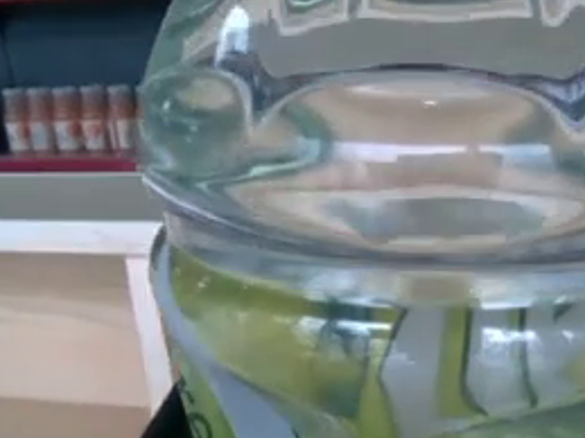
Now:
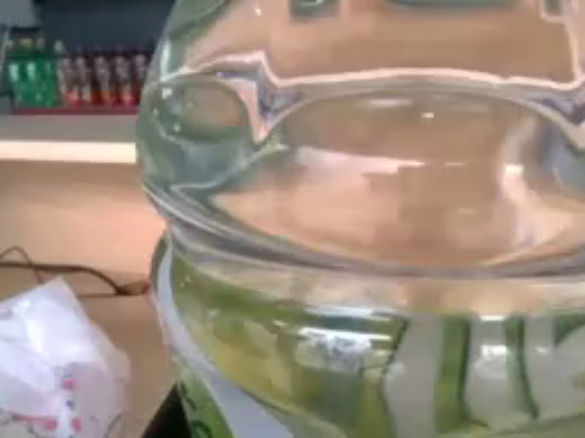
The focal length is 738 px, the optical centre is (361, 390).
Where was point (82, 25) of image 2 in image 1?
out of view
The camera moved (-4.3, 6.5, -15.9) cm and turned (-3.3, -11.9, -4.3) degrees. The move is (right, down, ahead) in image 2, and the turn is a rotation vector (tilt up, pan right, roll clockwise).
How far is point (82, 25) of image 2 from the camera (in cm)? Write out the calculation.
Same point in image 1: out of view, so can't triangulate
Estimated depth ≈ 250.4 cm
